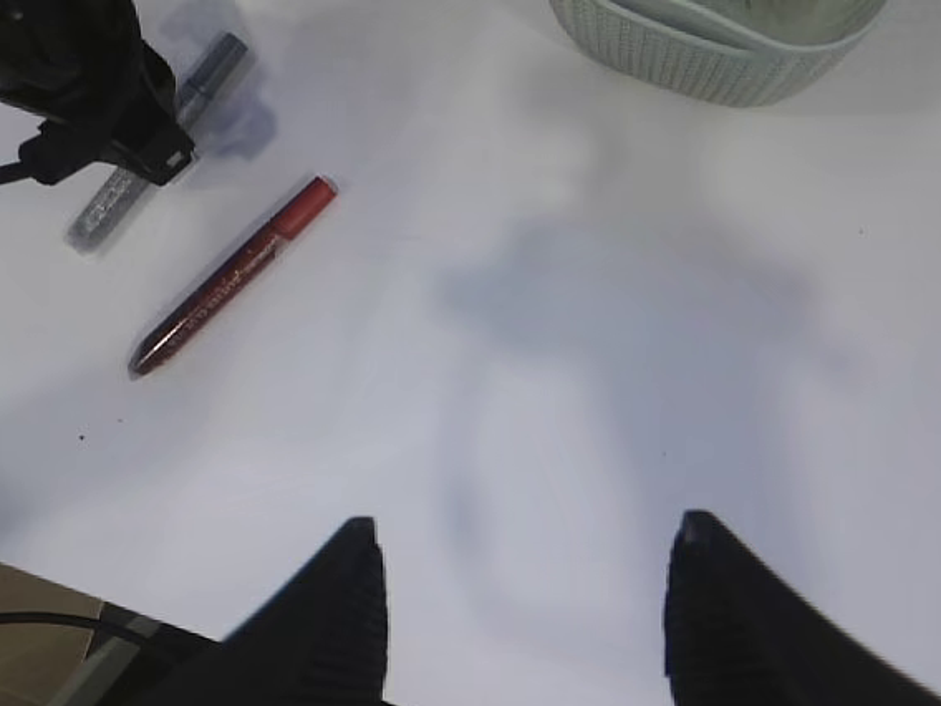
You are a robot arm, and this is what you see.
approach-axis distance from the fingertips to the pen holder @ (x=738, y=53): 24.3 centimeters
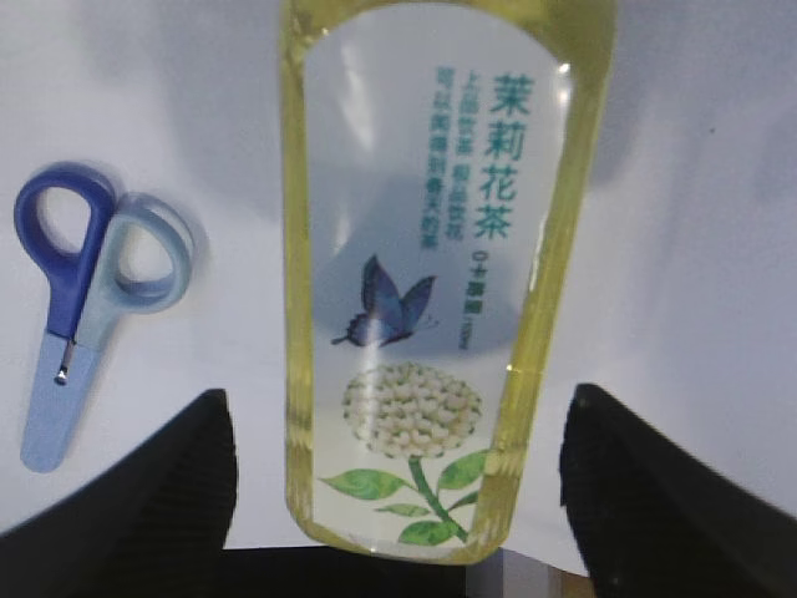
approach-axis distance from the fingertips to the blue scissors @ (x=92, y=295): 6.9 centimeters
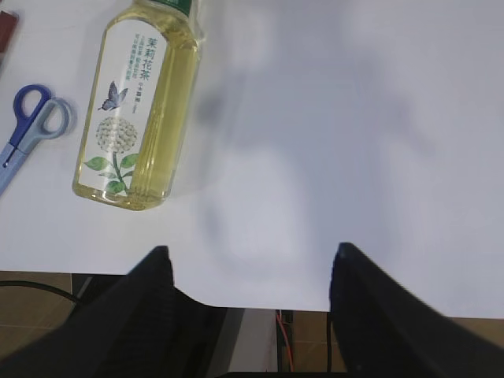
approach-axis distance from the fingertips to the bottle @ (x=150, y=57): 17.1 centimeters
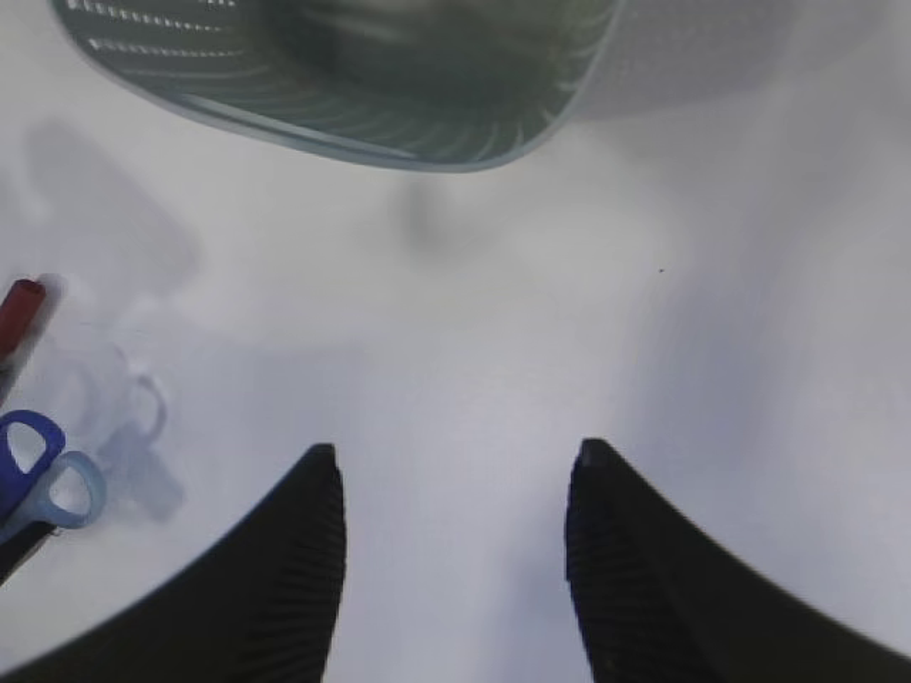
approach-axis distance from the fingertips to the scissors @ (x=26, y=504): 15.9 centimeters
